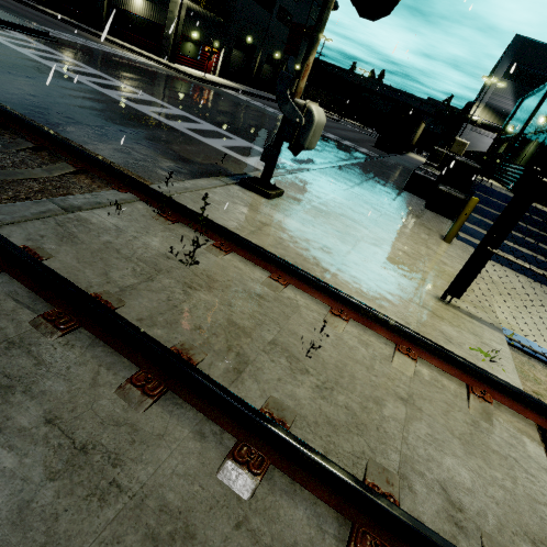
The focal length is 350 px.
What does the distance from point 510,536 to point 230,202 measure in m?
4.97

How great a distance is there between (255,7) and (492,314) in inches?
1744

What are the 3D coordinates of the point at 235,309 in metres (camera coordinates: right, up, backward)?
(-0.36, -0.34, -3.27)

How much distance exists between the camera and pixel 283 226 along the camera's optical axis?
564 centimetres

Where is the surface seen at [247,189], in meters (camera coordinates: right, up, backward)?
(-0.50, 1.58, -6.66)

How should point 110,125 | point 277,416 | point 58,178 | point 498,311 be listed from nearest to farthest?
point 277,416 → point 58,178 → point 498,311 → point 110,125

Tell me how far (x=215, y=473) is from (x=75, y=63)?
17.0 metres

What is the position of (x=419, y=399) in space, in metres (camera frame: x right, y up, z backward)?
(1.28, -1.11, -3.12)

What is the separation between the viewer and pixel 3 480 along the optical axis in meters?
1.53

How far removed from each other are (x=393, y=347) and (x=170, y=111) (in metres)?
11.8

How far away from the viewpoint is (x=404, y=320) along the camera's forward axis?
4352 millimetres

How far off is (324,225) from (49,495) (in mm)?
5607

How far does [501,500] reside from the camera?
8.16 feet

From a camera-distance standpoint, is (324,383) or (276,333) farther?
(276,333)

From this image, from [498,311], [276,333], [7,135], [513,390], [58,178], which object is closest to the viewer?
[276,333]

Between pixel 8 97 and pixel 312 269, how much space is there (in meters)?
7.38

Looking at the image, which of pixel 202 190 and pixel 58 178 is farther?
pixel 202 190

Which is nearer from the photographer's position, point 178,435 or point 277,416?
point 178,435

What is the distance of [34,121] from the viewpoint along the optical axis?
6313mm

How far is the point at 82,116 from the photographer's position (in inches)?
309

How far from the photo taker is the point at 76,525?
1493mm

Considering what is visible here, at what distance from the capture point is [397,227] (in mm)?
8343

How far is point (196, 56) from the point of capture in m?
34.3
